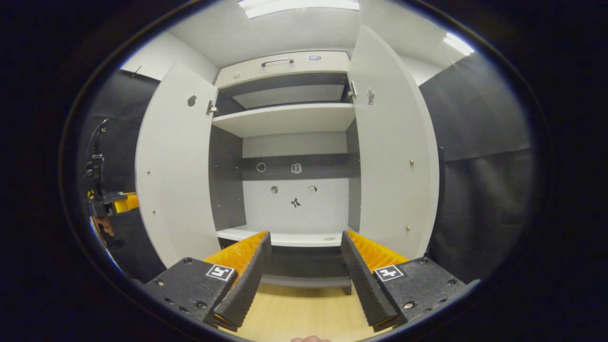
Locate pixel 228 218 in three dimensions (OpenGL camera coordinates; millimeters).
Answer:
(-322, -209, -562)

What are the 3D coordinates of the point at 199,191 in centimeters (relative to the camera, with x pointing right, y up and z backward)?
(-32.5, -5.9, -38.6)

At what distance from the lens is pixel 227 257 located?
9.0 cm

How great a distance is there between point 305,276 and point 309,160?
0.606 meters

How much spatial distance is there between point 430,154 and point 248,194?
75.7 centimetres

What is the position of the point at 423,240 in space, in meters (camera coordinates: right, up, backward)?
(0.136, -0.085, -0.118)

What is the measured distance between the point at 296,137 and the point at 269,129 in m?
0.149

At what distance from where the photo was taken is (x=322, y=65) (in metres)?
0.385

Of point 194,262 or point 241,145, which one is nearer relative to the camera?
point 194,262

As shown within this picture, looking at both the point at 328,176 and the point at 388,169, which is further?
the point at 328,176

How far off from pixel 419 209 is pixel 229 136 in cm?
67.5

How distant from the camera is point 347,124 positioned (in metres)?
0.551

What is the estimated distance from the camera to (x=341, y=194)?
27.34 inches

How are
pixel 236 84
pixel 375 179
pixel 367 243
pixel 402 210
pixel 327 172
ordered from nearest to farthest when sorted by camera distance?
pixel 367 243
pixel 402 210
pixel 375 179
pixel 236 84
pixel 327 172

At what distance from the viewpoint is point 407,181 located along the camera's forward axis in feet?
0.553

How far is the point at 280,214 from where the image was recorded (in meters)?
0.728

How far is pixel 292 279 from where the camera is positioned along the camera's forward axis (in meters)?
0.513

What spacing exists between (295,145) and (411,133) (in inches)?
23.15

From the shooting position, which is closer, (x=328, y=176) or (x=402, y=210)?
(x=402, y=210)

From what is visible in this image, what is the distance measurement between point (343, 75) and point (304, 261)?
85.4 cm

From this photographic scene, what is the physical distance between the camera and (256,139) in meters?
0.714

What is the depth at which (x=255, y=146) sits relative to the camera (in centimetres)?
71.7

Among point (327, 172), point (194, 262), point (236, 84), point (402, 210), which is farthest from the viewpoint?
point (327, 172)
